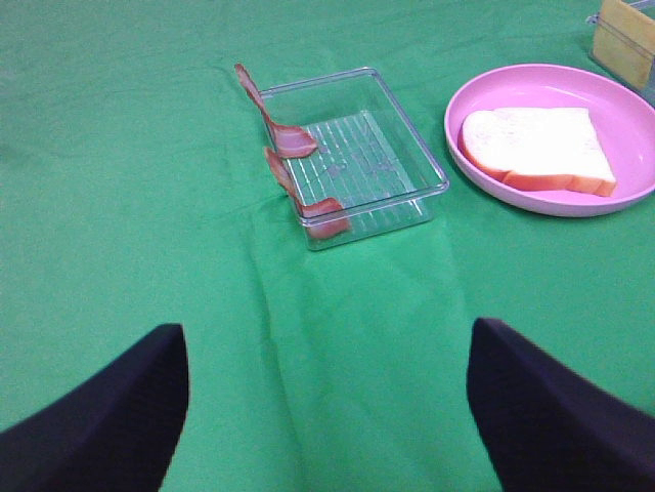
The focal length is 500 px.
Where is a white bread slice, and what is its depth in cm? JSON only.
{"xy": [533, 149], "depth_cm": 48.3}
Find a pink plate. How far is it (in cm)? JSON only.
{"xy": [621, 117], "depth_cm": 52.5}
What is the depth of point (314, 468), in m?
0.333
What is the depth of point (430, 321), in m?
0.398
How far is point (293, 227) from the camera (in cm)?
46.7
